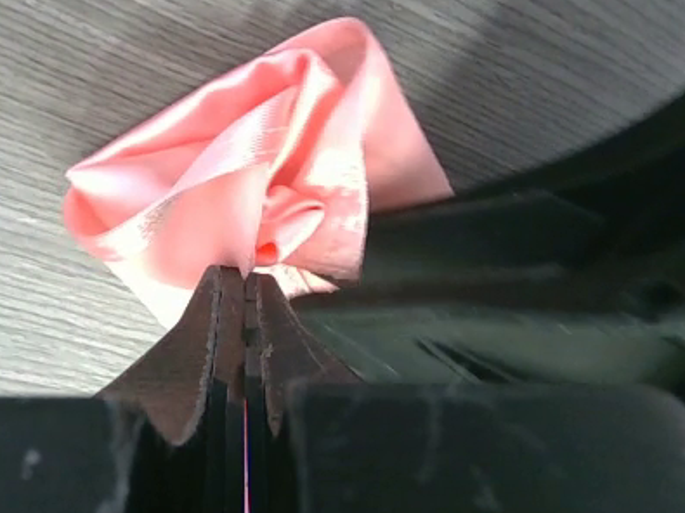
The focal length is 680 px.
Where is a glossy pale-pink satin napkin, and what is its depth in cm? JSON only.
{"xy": [260, 172], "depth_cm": 14.6}
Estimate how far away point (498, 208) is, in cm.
16.2
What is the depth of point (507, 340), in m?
0.136
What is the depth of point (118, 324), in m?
0.193
